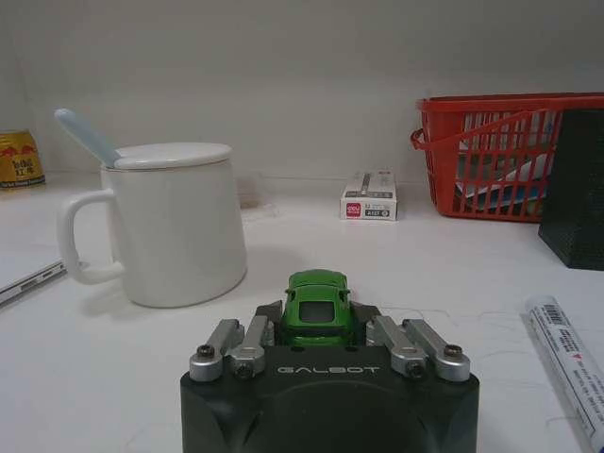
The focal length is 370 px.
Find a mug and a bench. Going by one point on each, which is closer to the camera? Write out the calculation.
Mug: pixel (161, 222), depth ≈ 22.0 cm
Bench: pixel (114, 378), depth ≈ 18.3 cm
Comparison: 18.3 < 22.0
Answer: bench
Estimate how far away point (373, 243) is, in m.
0.330
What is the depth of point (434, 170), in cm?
37.8
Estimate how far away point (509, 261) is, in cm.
28.3
